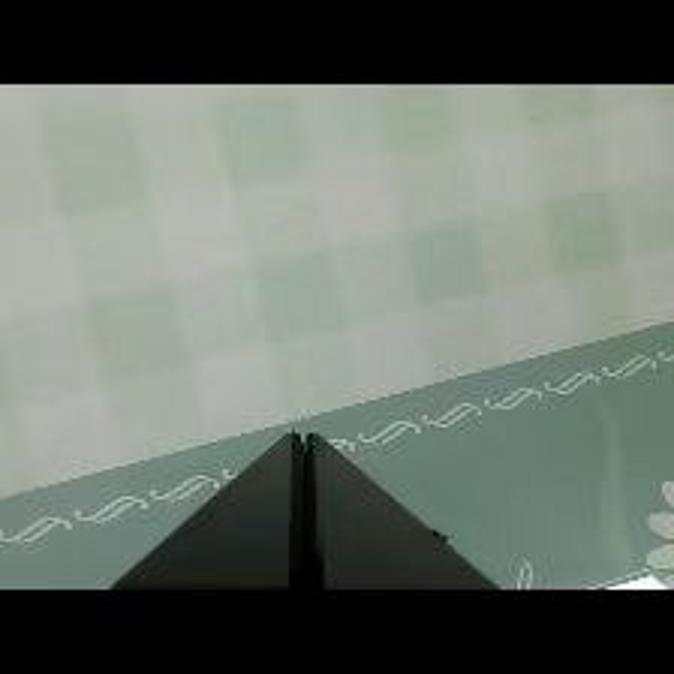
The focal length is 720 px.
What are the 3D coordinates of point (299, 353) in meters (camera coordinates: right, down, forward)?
(-0.007, 0.002, 0.351)

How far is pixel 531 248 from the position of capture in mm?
373

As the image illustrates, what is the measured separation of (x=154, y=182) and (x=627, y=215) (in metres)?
0.245

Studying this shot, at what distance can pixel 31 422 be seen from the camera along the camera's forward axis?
32.8cm

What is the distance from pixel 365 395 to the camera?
1.177 feet

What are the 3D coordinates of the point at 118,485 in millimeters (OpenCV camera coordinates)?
(-91, 64, 337)

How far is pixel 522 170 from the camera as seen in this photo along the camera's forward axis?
369 mm

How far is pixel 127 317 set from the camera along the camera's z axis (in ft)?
1.094

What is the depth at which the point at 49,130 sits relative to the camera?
32.2 cm

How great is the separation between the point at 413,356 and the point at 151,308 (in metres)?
0.130

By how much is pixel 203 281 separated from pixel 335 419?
0.305ft

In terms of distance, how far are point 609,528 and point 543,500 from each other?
0.142ft

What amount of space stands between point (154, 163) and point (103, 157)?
2.3 cm

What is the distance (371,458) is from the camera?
36.1 centimetres

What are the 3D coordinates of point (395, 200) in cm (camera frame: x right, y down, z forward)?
(4.0, -7.3, 35.6)

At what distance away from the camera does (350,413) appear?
358 mm

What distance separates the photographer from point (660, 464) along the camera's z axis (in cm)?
39.6

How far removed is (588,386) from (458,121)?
15.4cm
